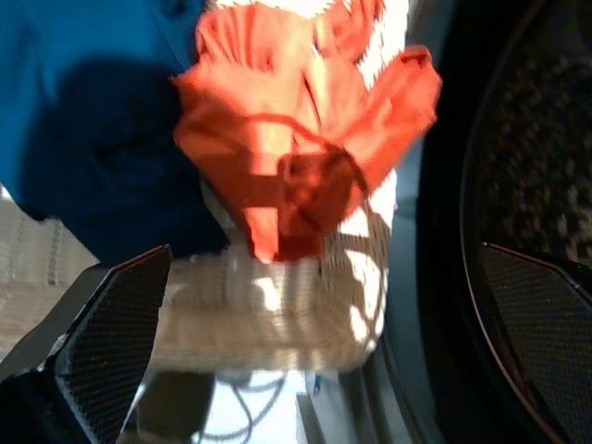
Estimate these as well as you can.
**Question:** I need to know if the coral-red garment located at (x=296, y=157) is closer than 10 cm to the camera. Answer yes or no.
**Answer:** no

